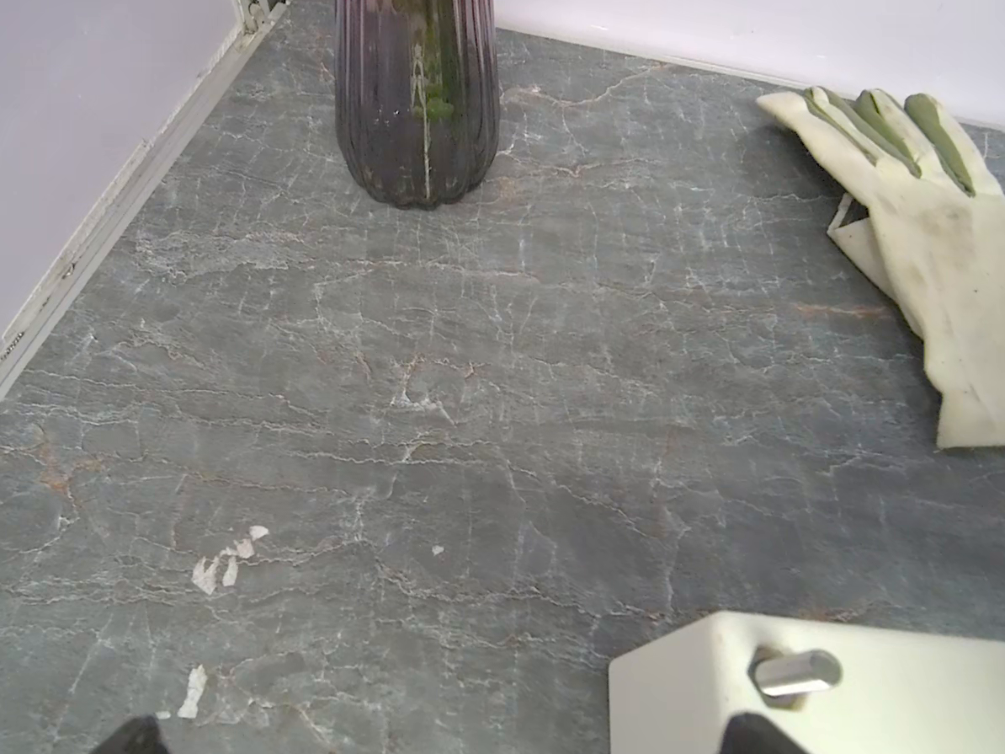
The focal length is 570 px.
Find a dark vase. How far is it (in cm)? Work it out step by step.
Position in the image: (416, 49)
Edge pixels: (336, 69), (496, 69)
Apparent size = 496 - 336 = 160 px
Actual size ~ 9.0 cm
Distance from the camera = focal length * actual size / apparent size = 570 * 9.0 / 160 = 32.1 cm
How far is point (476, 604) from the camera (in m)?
0.259
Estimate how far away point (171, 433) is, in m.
0.297
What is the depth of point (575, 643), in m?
0.251
